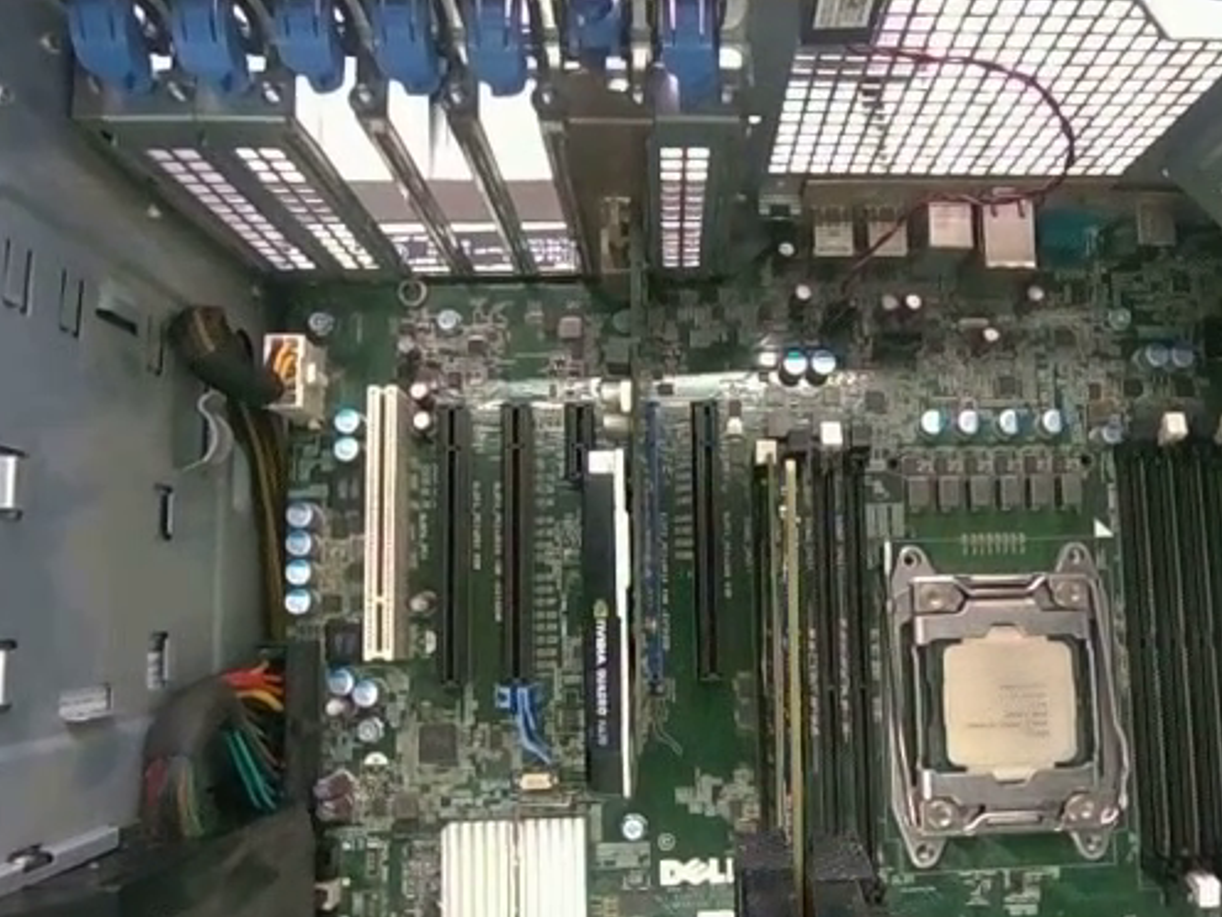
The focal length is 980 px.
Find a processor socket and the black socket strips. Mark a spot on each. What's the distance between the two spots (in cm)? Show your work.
Processor socket: pixel (1011, 698), depth ≈ 31.4 cm
Black socket strips: pixel (819, 642), depth ≈ 31.7 cm
Offset across the image ≈ 6.4 cm
Depth offset = 31.7 - 31.4 = 0.3 cm
Straight-line distance = √(offset across the image² + depth offset²) = √(6.4² + 0.3²) = 6.4 cm
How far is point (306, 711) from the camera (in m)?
0.29
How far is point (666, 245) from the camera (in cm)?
30.0
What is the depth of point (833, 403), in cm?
32.9
